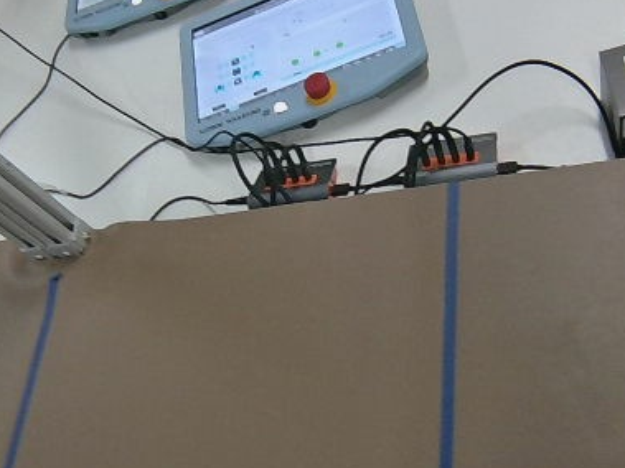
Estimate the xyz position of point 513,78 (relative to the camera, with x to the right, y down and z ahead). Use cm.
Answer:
(21.7, -16.8, 82.6)

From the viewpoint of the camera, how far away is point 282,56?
0.927 metres

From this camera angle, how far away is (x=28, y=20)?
121.4cm

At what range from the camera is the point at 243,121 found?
2.949ft

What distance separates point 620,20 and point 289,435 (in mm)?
562

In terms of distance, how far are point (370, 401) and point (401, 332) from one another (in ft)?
0.204

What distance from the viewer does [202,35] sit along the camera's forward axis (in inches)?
39.40

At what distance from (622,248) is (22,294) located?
57.4 centimetres

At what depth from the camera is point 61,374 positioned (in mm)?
714

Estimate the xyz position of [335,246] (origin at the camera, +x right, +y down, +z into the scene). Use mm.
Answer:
(21, 11, 676)

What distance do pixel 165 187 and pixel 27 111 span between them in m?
0.309

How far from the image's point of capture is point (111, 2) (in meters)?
1.106

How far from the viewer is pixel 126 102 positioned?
3.404ft

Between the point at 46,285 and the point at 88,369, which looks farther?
the point at 46,285

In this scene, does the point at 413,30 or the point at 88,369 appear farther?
the point at 413,30

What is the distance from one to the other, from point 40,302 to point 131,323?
11.7cm

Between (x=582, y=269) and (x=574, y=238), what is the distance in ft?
0.093

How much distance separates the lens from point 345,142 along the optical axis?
0.858 metres

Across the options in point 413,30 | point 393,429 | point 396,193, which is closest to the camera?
point 393,429

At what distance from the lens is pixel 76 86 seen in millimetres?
1092

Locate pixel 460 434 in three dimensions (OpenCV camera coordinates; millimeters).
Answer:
(110, 149, 555)

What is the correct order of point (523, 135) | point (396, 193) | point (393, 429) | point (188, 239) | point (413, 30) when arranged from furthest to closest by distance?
point (413, 30) → point (523, 135) → point (188, 239) → point (396, 193) → point (393, 429)

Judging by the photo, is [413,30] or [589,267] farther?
[413,30]
